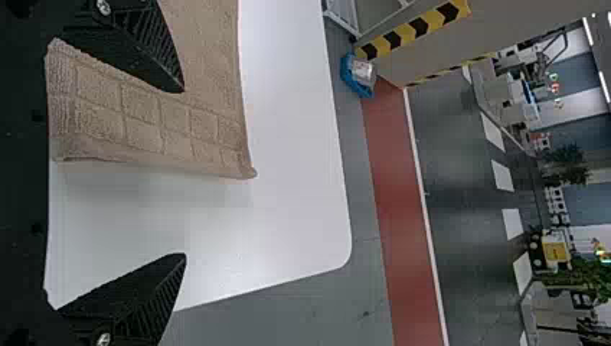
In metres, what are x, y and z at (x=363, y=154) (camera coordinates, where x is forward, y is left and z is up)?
(2.189, -0.375, 0.116)

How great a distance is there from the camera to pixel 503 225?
5.47 metres

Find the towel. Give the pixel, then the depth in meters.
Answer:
(159, 123), 0.263 meters

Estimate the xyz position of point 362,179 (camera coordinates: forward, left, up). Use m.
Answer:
(2.092, -0.348, -0.053)

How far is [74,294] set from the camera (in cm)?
20.2

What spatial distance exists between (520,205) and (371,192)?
7.12 meters

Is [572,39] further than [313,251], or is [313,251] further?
[572,39]

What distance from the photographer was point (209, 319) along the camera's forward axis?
1.09 m

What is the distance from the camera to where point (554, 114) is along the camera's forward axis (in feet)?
38.52

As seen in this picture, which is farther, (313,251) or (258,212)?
(313,251)

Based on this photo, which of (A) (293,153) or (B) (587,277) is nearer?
(A) (293,153)

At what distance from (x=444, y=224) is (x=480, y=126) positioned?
3391 millimetres

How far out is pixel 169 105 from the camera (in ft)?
0.90

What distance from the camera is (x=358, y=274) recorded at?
6.054 ft

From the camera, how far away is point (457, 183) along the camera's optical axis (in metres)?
3.81

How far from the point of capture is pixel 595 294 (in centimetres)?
630.8

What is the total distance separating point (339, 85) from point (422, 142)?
1446 mm

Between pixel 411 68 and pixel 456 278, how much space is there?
6.841 feet
